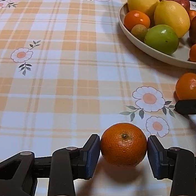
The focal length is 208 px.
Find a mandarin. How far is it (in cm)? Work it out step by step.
Pixel: (123, 145)
Edge pixels: (123, 166), (124, 122)
Span in the image = √((124 - 123)² + (166 - 122)²) = 44 px
Physical span ≈ 3.3 cm
Distance from the camera = focal length × physical span / span in the image = 208 × 3.3 / 44 = 15.6 cm
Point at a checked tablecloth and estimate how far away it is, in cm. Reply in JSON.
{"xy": [15, 83], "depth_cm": 22.2}
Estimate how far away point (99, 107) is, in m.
0.224
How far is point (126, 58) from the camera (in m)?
0.287
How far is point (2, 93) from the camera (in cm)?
20.9
